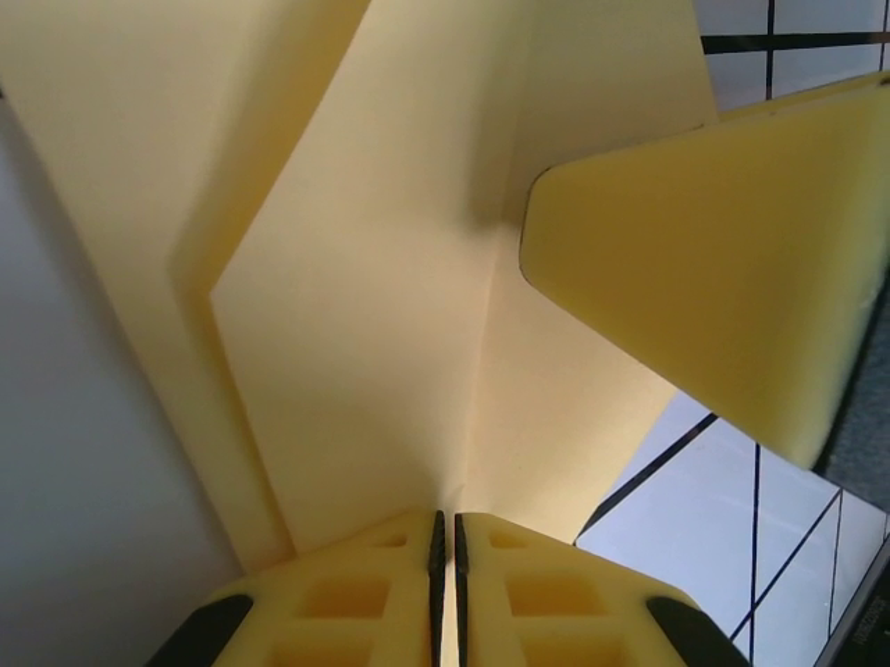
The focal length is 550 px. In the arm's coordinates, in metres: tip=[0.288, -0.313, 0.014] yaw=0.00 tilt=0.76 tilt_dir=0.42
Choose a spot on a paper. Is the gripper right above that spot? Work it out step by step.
Paper: at (362, 306)
Spot straight below the gripper: (434, 527)
Error right in the image: about -0.015 m
Error up in the image: about 0.040 m
Image right, in the arm's axes = (cos(yaw), sin(yaw)) = (cos(0.00), sin(0.00)) = (1.000, 0.000)
Image up, in the arm's axes = (-sin(yaw), cos(yaw)) = (0.000, 1.000)
Move = error right * image right + error up * image up = -0.015 * (1.000, 0.000) + 0.040 * (0.000, 1.000) = (-0.015, 0.040) m
Goal = tip + move = (0.288, -0.313) + (-0.015, 0.040) = (0.273, -0.273) m
Length of the move = sqrt((-0.015)^2 + 0.040^2) = 0.043 m
Lined up (within 0.02 m)? 0.043 >= 0.02, so no
